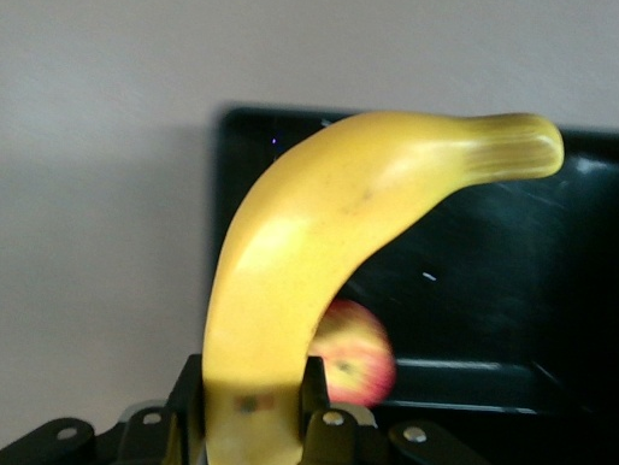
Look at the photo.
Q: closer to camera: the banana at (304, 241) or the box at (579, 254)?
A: banana
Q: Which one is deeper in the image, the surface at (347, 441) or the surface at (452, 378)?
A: surface at (452, 378)
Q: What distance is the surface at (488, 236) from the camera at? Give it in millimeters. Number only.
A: 369
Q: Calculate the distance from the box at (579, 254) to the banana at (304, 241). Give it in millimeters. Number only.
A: 330
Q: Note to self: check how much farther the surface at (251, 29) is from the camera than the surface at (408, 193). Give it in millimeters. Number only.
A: 206
